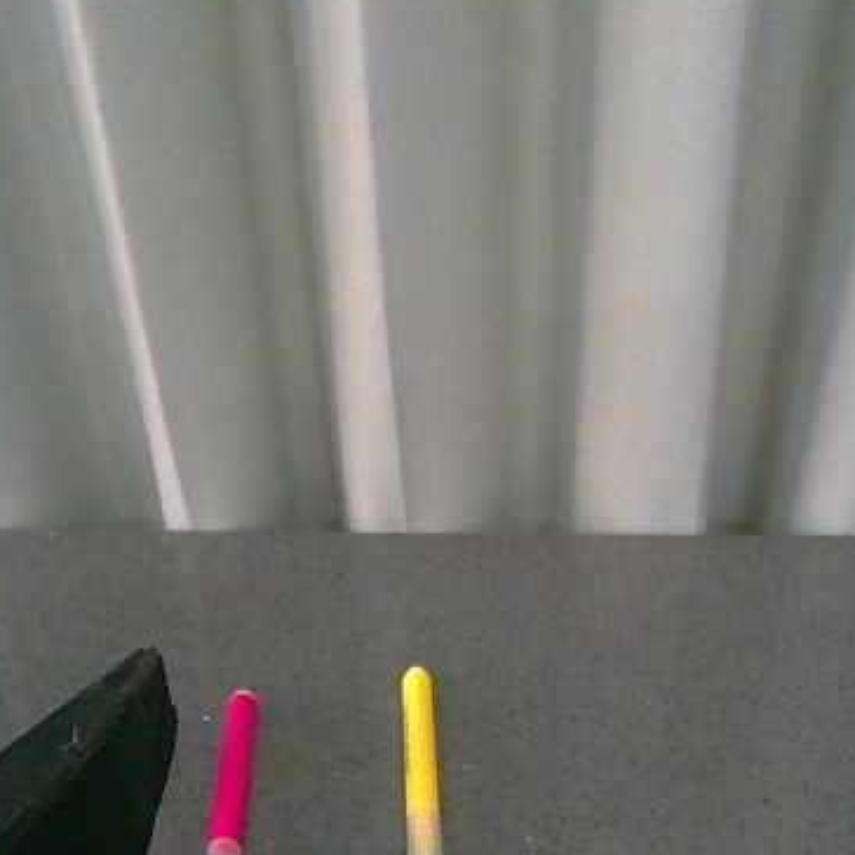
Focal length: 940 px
Question for the scene: gripper goes 0.4 m ahead in its facing direction — is the pink pen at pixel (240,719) still beyond it? Answer yes or no.
No

Quick one: lateral offset from the jaws to the yellow marker? No need to be exact.
0.03 m left

How far ahead of the fingertips, along the approach axis, is the yellow marker? No need to be exact.
0.22 m

To aim at the pink pen, where should the TCP go, across and up or down? No need to be exact.
0.12 m left, 0.28 m down

I'm the arm. In my wrist camera, how far is the yellow marker above or below where I'm pointing? No need to be exact.
0.28 m down

